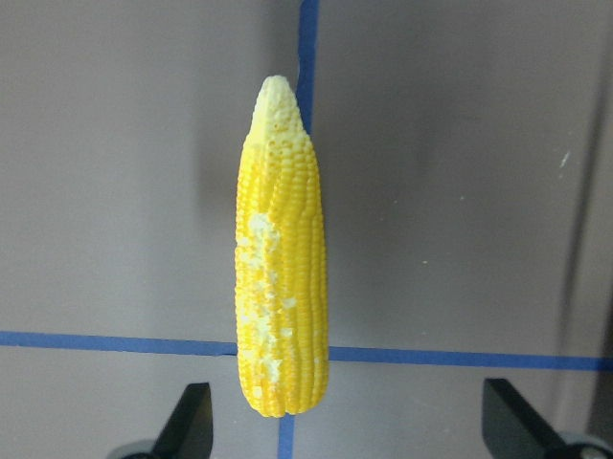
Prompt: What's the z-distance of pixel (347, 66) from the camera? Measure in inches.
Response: 9.8 inches

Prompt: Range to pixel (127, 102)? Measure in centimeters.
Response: 25.1 centimeters

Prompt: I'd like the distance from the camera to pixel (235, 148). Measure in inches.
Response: 10.2 inches

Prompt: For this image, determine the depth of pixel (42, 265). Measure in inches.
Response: 10.7 inches

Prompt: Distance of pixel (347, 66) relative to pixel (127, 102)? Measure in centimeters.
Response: 12.5 centimeters

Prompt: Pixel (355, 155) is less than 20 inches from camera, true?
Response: yes

